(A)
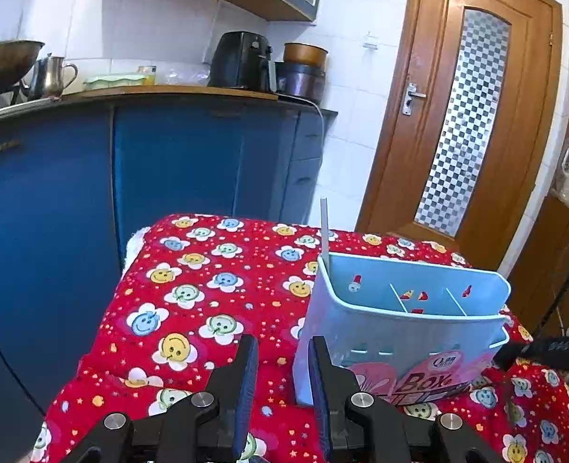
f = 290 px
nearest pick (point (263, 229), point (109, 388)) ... Point (109, 388).
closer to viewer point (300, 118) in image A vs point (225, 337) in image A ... Point (225, 337) in image A.
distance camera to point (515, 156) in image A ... 109.7 cm.
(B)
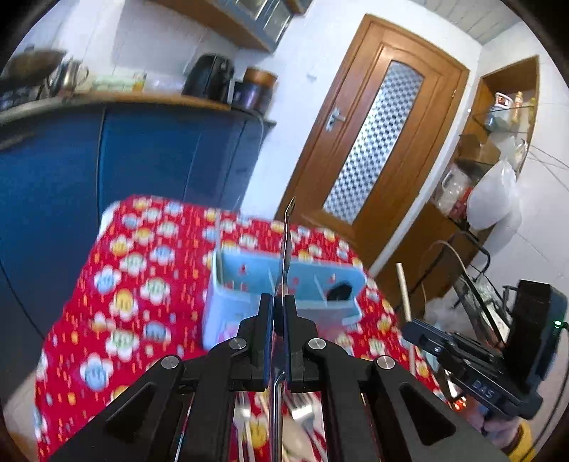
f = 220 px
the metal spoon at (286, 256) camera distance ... 15.1 cm.
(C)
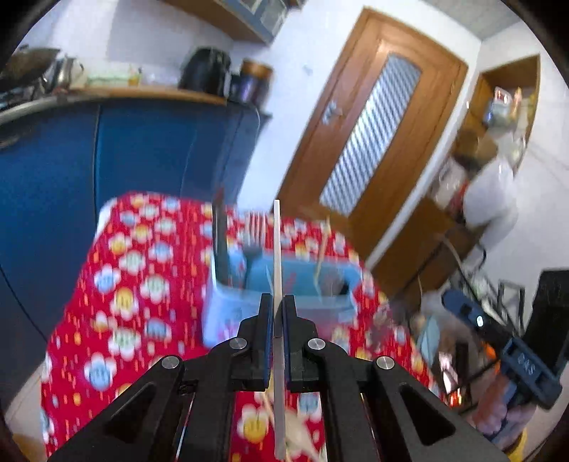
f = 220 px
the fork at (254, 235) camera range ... 23.1 cm.
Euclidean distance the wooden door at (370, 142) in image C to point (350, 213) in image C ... 53.9 cm.
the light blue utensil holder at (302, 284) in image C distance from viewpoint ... 28.3 cm.
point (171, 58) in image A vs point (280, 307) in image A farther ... Point (171, 58) in image A.
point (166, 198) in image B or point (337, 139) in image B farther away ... Point (337, 139) in image B.
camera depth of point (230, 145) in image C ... 115.1 cm.
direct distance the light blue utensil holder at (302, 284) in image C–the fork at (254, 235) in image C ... 9.9 cm.
